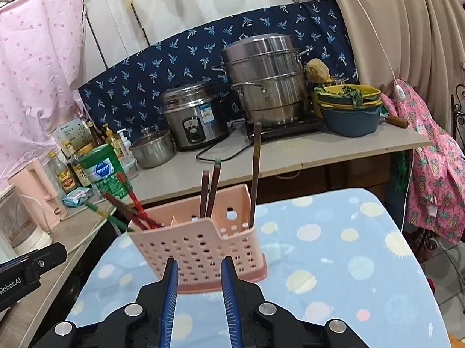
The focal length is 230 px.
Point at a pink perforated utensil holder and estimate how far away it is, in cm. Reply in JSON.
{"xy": [198, 243], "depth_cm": 32.2}
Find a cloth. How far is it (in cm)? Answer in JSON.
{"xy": [14, 90], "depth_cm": 68.4}
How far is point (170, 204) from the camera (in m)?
0.368
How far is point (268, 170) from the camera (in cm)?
59.5
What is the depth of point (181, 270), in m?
0.360
